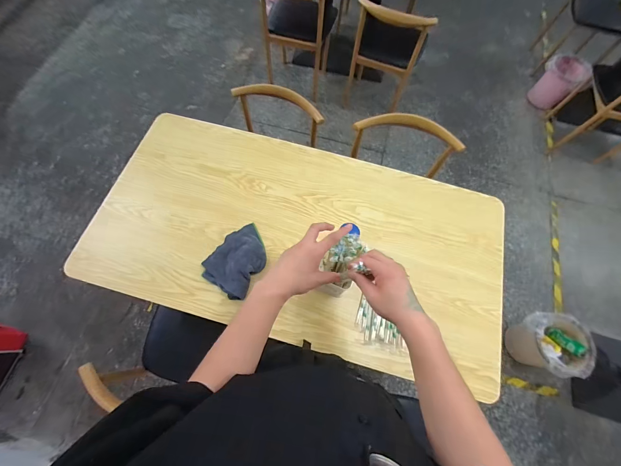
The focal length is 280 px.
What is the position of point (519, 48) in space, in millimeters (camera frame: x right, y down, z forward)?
(1417, -1250, 1892)

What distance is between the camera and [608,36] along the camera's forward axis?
1.583 metres

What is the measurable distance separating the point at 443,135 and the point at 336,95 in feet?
3.610

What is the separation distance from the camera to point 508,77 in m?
1.944

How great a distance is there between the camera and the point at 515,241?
1566 mm

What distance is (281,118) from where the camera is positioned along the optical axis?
66.95 inches

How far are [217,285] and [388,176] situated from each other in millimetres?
595

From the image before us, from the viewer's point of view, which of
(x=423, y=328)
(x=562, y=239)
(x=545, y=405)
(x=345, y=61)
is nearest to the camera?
(x=423, y=328)

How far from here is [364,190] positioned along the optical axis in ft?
2.807

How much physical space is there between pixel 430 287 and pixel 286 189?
0.505 metres

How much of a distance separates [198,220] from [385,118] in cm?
71.8

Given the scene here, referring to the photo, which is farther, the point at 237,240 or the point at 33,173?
the point at 33,173

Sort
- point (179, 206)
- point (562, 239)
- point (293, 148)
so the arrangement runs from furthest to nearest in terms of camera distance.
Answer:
1. point (562, 239)
2. point (293, 148)
3. point (179, 206)

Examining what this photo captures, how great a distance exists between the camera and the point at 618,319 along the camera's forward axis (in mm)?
1476

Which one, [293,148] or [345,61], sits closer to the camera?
[293,148]

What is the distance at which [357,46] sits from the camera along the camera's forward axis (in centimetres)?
146.4

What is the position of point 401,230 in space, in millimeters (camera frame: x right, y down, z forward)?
(268, -7, 821)

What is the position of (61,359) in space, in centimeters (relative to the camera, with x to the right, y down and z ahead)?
(-111.7, 56.9, 125.1)

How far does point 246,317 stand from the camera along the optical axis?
1.407 feet

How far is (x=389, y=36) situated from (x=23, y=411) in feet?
7.613

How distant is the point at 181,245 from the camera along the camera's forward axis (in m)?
0.783

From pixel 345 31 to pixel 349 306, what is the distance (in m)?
2.054

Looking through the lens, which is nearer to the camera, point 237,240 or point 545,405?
point 237,240
